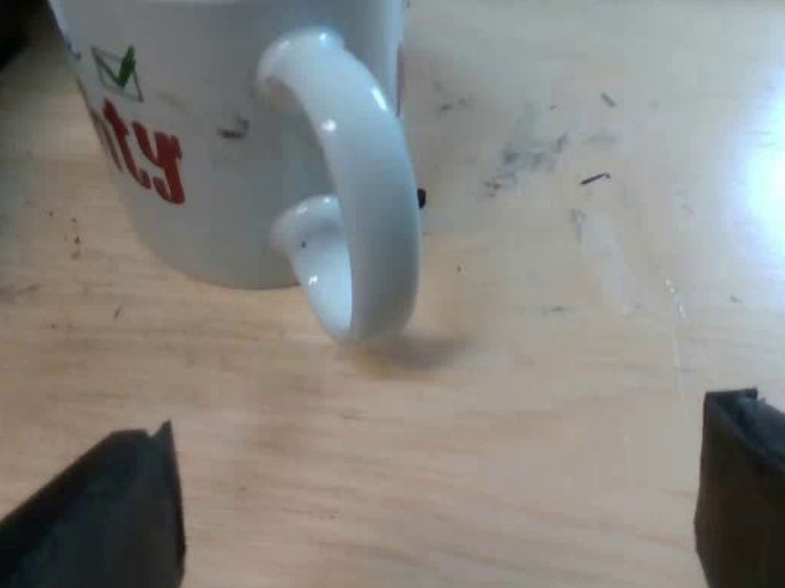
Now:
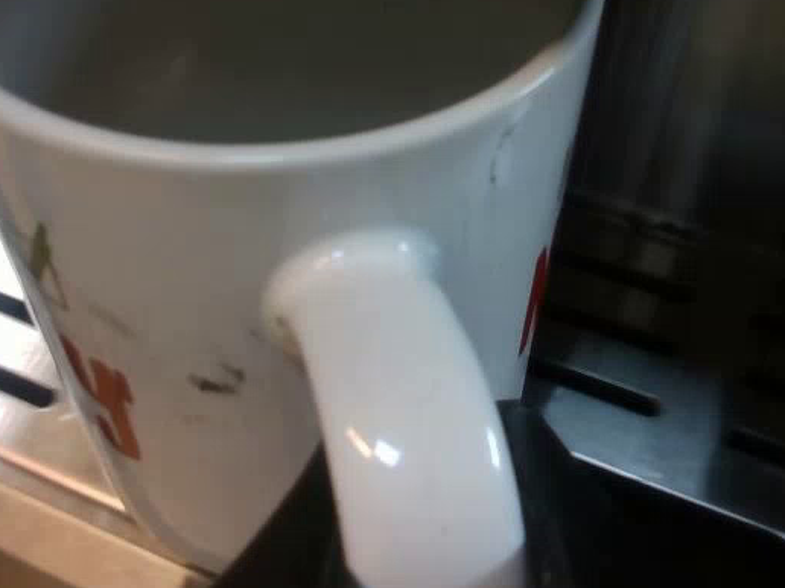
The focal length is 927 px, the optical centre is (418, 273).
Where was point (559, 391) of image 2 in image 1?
out of view
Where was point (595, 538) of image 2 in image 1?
on the gripper
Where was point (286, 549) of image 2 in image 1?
on the gripper
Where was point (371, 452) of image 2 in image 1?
moved
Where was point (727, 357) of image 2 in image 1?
out of view
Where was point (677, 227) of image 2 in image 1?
out of view
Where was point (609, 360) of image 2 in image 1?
out of view
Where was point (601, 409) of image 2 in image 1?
out of view
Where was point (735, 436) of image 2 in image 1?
out of view
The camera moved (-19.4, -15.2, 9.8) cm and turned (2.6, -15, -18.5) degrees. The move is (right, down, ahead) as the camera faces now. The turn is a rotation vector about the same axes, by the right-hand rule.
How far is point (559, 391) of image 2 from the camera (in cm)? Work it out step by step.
Match in image 1: out of view, so can't triangulate
Depth ≈ 19.7 cm
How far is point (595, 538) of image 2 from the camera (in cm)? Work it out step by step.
Match in image 1: it moves with the camera, so can't triangulate
Depth ≈ 7.8 cm
